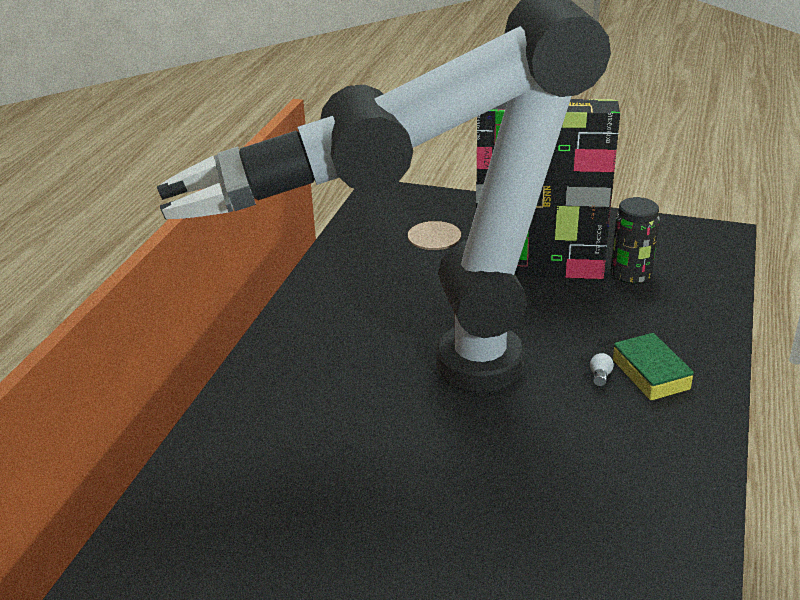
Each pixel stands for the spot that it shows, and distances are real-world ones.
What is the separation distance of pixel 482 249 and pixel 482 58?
24.1 centimetres

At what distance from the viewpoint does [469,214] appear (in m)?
1.70

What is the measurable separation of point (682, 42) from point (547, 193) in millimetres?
3012

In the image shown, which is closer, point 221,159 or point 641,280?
point 221,159

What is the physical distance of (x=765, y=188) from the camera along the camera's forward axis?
303.9 centimetres

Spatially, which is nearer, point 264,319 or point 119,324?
point 119,324

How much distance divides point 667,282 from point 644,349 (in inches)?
8.89

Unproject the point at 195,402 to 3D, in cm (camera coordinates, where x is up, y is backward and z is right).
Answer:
(-13.6, -130.0, -27.1)

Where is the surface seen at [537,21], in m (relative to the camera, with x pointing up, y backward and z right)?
(0.305, -1.071, 0.150)

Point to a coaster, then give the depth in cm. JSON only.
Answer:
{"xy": [434, 235], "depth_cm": 163.7}

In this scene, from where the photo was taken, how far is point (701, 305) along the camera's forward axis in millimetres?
1451

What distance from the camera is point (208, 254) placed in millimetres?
1526

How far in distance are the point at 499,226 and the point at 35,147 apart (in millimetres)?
2705

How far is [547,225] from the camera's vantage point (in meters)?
1.48

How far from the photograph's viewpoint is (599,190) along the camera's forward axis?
1434 millimetres

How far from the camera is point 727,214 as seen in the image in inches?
114.59

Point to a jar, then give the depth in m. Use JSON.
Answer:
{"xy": [635, 240], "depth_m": 1.457}

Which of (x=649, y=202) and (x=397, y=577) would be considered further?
(x=649, y=202)

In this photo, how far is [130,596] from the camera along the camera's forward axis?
1036 millimetres
